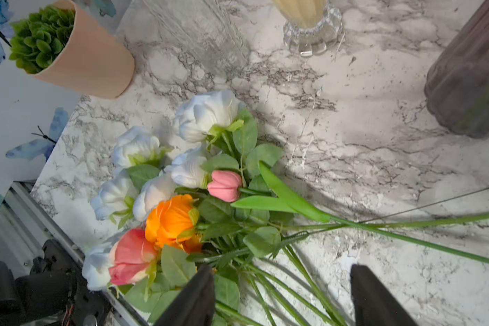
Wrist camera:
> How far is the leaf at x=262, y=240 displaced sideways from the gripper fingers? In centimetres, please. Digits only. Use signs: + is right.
-1.7
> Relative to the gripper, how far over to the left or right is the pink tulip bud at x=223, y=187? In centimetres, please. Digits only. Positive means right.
-6.5
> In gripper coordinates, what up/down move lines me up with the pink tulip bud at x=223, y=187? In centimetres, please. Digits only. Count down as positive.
7.2
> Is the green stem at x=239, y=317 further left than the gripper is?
yes
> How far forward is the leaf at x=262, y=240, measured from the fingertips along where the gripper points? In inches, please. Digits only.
4.8
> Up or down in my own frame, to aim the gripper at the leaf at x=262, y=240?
down
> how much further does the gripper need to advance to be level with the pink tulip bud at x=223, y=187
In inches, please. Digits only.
6.4
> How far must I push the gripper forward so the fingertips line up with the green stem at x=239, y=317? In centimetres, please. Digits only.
9.7
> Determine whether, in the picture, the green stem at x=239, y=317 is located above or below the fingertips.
below
